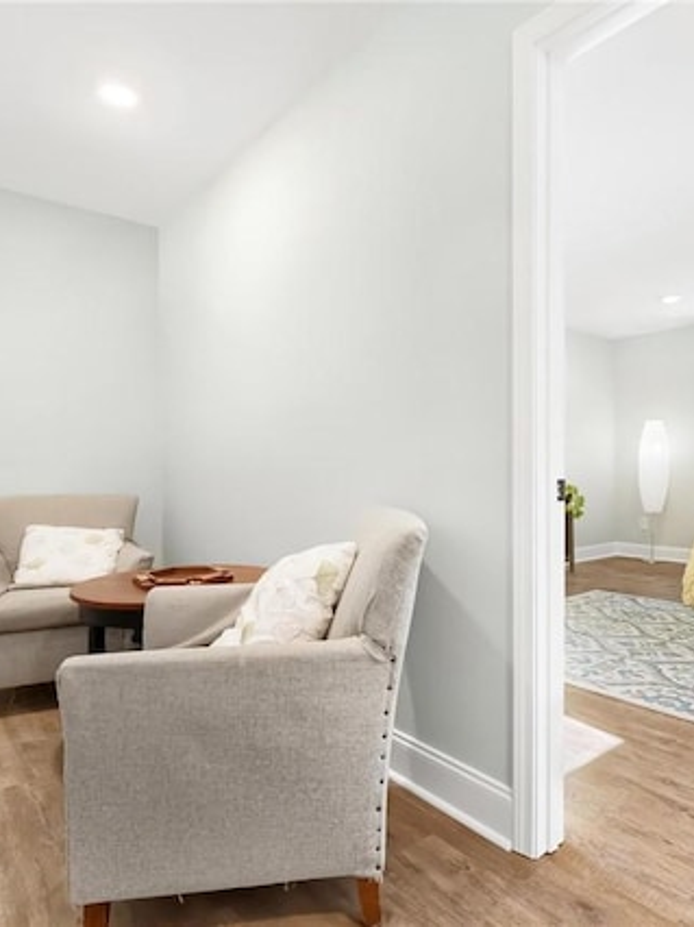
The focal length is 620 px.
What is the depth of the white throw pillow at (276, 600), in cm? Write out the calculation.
Edge pixels: (212, 646), (355, 542)
Physical size ≈ 45.9 cm
Size in pixels = √((355 - 212)² + (646 - 542)²) = 177 px
Depth = focal length · physical size / size in pixels = 620 · 45.9 / 177 = 160.8 cm
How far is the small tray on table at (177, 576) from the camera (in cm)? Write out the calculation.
Edge pixels: (132, 581), (232, 572)
Physical size ≈ 38.1 cm
Size in pixels = √((232 - 132)² + (581 - 572)²) = 100 px
Depth = focal length · physical size / size in pixels = 620 · 38.1 / 100 = 236.2 cm
